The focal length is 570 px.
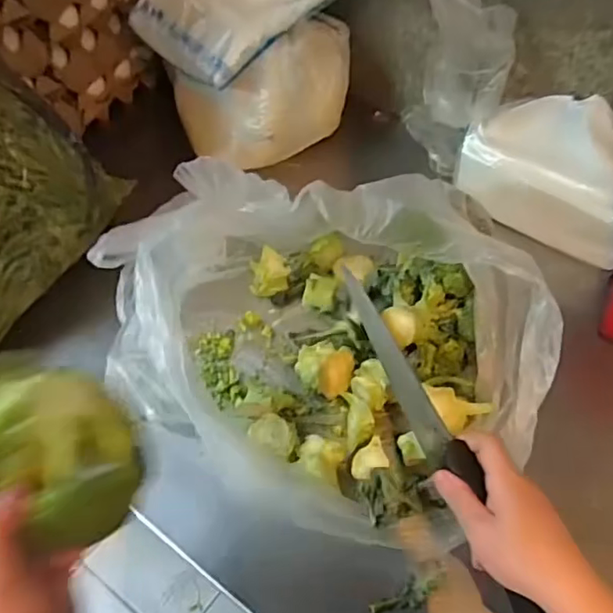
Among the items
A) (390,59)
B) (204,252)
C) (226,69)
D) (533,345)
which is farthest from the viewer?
(390,59)

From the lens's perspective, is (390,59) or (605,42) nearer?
(605,42)

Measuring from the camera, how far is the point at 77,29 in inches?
30.66

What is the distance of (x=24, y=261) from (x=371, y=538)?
0.425 metres

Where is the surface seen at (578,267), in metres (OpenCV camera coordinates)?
(0.311, -0.043, 0.635)

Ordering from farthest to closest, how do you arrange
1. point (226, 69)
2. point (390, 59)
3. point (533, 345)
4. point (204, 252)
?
point (390, 59), point (226, 69), point (204, 252), point (533, 345)

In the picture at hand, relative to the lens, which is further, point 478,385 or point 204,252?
point 204,252

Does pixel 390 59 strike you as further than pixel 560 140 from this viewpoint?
Yes

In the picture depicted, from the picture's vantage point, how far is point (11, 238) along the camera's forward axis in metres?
0.576

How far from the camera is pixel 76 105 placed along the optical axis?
31.20 inches

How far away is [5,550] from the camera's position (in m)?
0.295

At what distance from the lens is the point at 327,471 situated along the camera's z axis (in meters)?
0.469

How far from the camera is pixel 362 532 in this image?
1.466 feet

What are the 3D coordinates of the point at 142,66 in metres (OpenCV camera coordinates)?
(-0.227, -0.334, 0.851)

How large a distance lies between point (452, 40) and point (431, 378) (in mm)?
342

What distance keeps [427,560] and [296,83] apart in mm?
537

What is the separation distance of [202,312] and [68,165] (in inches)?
7.87

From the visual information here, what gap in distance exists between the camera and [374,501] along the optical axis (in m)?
0.454

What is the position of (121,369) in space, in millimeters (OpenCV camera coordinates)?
(-157, 55, 502)

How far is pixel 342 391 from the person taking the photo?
52.2 cm

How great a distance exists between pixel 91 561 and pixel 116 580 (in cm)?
7.3

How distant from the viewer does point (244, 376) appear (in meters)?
0.564

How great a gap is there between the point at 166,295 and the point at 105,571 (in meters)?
1.041
